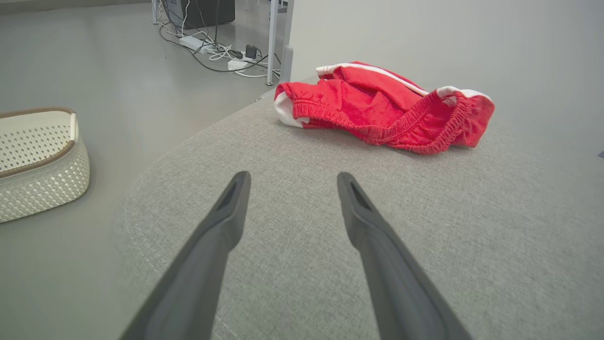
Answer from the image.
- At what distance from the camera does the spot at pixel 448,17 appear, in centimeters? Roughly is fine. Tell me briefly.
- The spot at pixel 448,17 has a depth from the camera of 58 cm.
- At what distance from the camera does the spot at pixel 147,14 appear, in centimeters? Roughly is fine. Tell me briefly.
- The spot at pixel 147,14 has a depth from the camera of 181 cm.
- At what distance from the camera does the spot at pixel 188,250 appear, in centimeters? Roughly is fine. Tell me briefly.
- The spot at pixel 188,250 has a depth from the camera of 7 cm.
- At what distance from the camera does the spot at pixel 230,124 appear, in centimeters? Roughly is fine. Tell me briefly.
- The spot at pixel 230,124 has a depth from the camera of 27 cm.
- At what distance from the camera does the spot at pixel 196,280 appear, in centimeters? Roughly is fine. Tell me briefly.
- The spot at pixel 196,280 has a depth from the camera of 6 cm.
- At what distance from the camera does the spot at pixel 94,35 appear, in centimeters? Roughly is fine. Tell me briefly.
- The spot at pixel 94,35 has a depth from the camera of 146 cm.
